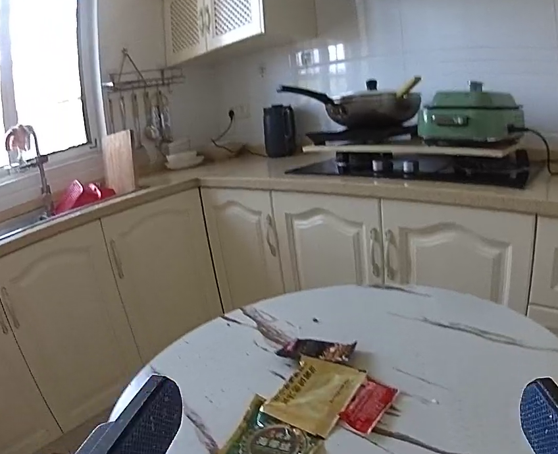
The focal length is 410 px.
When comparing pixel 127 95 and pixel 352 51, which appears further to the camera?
pixel 127 95

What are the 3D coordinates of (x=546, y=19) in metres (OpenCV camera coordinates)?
(0.872, -0.751, 1.044)

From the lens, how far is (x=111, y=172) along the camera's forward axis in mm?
1704

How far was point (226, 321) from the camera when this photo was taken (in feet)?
2.085

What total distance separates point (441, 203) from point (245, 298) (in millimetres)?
962

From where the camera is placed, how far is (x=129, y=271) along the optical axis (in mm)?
1460

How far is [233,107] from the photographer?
88.53 inches

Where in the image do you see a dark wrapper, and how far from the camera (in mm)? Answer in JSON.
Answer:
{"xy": [319, 350], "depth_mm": 507}

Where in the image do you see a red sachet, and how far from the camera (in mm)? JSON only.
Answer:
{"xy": [368, 405], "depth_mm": 393}

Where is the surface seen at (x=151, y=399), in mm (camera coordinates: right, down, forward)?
(-34, 43, 94)

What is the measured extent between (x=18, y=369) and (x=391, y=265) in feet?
4.249

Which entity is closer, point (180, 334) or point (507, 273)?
point (507, 273)

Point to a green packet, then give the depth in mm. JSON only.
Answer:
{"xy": [268, 449], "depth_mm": 359}

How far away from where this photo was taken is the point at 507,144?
95.4 centimetres

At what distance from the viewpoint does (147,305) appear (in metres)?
1.531

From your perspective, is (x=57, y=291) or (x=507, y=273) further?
(x=57, y=291)

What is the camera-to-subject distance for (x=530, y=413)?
0.286ft

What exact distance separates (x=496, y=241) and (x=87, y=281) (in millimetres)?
1303

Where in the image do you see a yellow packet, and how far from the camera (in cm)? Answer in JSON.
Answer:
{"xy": [316, 395], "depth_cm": 41.2}

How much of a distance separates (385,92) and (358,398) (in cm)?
104.0

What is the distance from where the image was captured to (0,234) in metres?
1.291
